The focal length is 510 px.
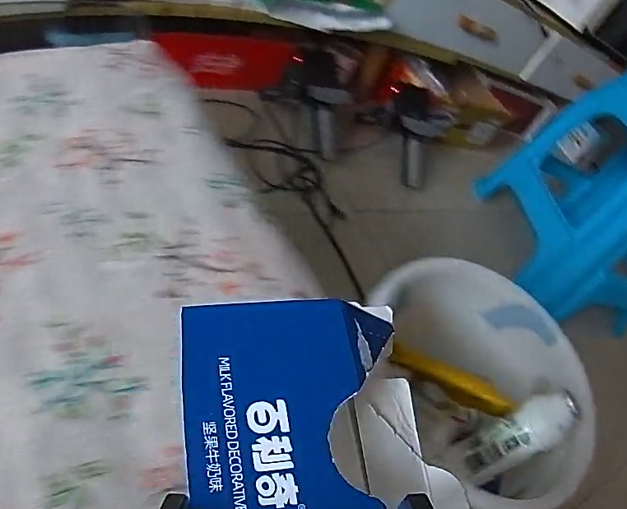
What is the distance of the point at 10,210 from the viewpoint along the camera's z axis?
0.727 ft

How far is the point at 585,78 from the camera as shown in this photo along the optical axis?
121.0 centimetres

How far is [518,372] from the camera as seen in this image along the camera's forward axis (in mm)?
368

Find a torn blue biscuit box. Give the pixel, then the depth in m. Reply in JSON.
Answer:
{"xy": [283, 474], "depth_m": 0.102}

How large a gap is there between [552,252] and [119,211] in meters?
0.852

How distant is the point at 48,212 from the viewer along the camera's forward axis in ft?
0.754

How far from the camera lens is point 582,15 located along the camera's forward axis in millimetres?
995

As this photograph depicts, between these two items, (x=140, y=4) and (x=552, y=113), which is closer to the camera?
(x=140, y=4)

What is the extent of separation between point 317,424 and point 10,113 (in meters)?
0.274

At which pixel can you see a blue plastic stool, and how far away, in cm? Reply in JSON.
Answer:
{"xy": [612, 202], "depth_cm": 78.8}

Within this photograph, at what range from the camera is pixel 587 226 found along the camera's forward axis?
832 mm

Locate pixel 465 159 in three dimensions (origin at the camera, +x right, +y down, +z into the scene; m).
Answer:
(0.351, -0.234, 1.143)

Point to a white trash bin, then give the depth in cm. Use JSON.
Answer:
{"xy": [550, 350], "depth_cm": 34.8}

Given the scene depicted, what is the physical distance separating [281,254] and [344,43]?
80.1cm

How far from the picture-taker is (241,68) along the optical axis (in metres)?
0.867

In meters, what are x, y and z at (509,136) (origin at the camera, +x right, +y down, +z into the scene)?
(0.538, -0.351, 1.319)

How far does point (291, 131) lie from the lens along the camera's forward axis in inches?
35.84

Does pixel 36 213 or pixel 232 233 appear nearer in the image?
pixel 36 213

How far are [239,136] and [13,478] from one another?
0.749 metres
